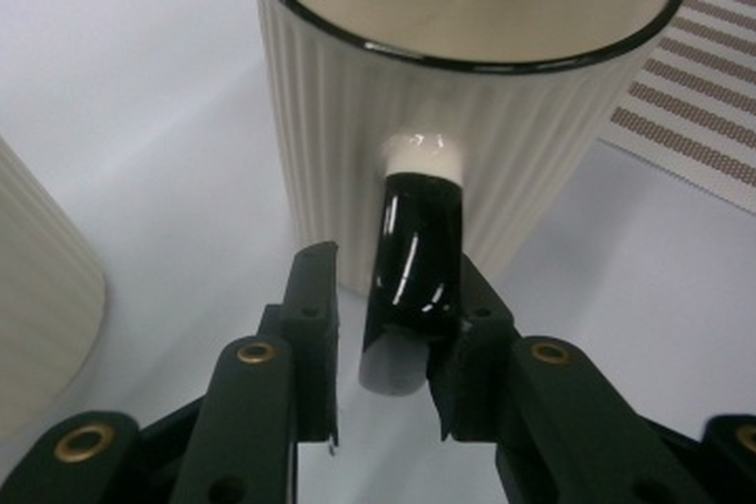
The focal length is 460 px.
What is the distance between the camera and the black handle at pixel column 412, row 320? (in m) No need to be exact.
0.06 metres
